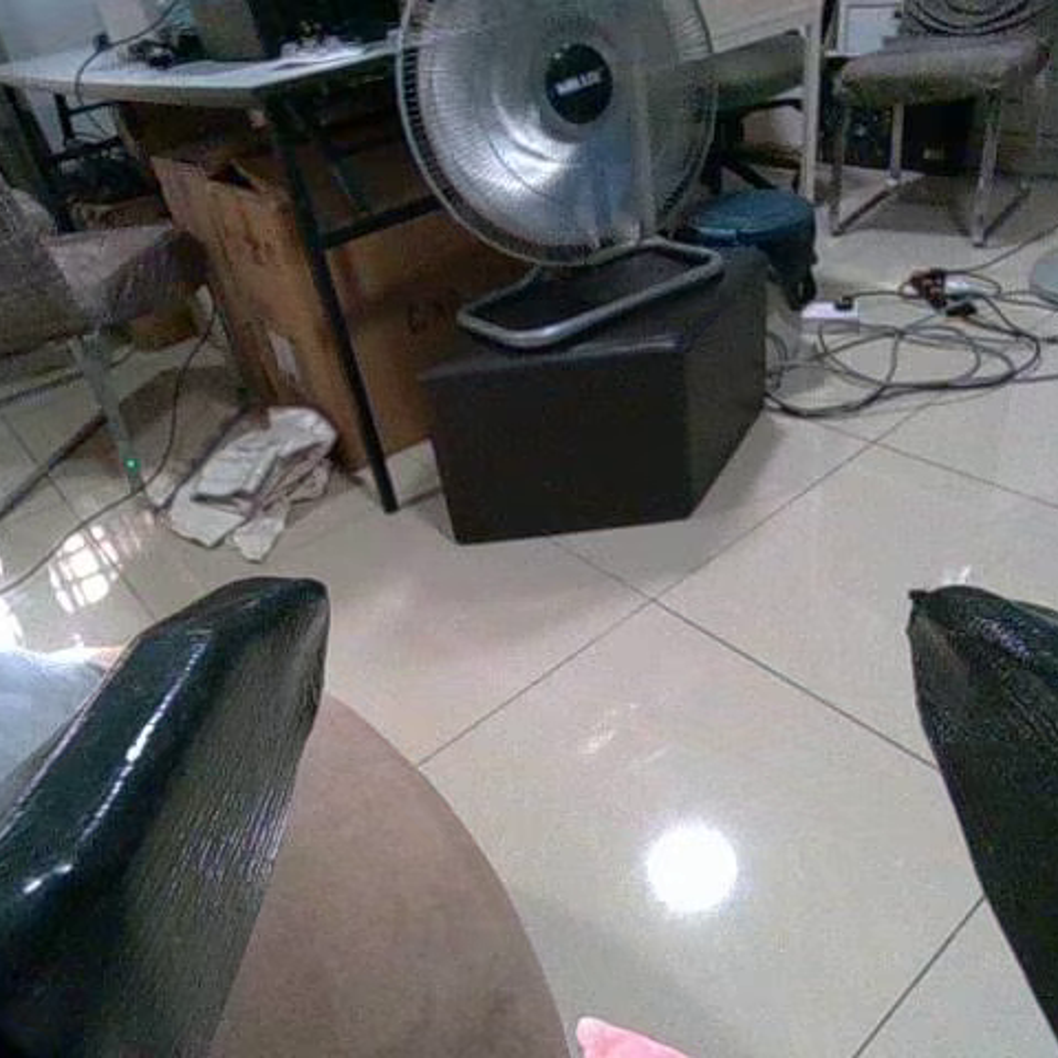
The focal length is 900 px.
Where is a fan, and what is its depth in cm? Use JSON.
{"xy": [558, 115], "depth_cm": 112.2}
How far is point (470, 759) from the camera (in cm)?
102.1
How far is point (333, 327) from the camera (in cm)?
127.0
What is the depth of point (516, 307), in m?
1.27
